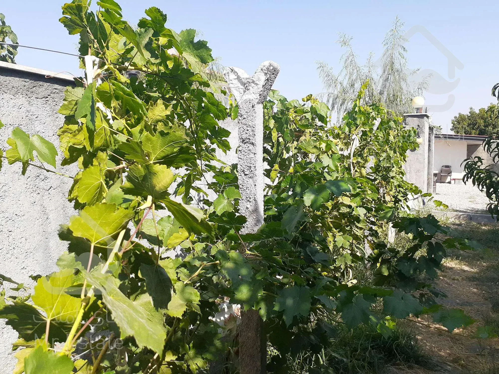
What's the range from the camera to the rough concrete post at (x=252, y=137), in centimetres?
292.6 cm

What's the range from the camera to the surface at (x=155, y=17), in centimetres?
215.1 cm

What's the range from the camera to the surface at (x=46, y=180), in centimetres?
335.1 cm

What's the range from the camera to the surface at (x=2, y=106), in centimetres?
311.2 cm

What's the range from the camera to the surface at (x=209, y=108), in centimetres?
258.5 cm

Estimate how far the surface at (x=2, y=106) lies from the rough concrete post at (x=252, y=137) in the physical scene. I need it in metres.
1.457 m

